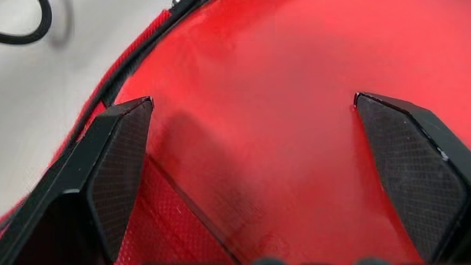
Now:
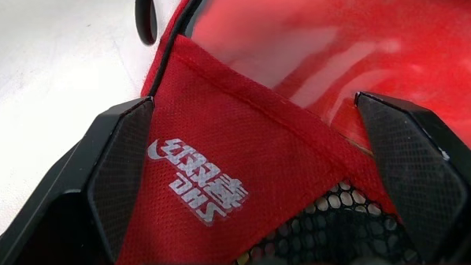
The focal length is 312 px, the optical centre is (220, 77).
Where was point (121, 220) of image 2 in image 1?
on the gripper
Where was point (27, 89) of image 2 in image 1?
out of view
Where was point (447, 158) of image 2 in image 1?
on the gripper
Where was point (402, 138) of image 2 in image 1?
on the gripper
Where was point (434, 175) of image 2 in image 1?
on the gripper
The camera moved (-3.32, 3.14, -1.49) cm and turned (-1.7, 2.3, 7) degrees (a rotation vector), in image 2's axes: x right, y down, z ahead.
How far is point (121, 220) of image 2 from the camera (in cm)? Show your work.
Match in image 1: it moves with the camera, so can't triangulate
Estimated depth ≈ 7.2 cm
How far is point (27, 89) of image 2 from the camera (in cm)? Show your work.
Match in image 1: out of view, so can't triangulate
Estimated depth ≈ 16.7 cm
